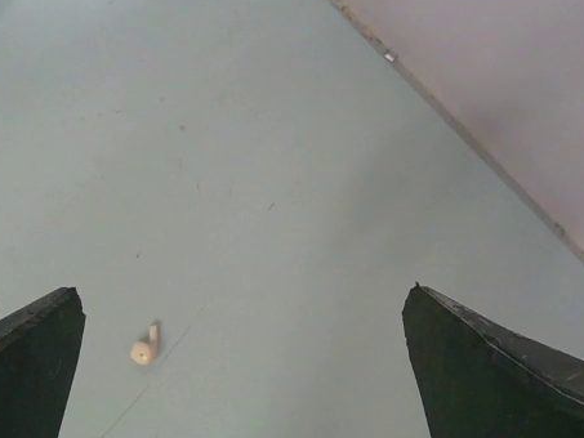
Let me know the depth of pixel (x=192, y=206).
0.462 meters or so.
Let me know the depth of pixel (x=529, y=378).
0.089 meters or so.
Let me know the depth of pixel (x=374, y=65).
0.612 meters or so.
Let me know the depth of pixel (x=120, y=179).
0.446 meters or so.
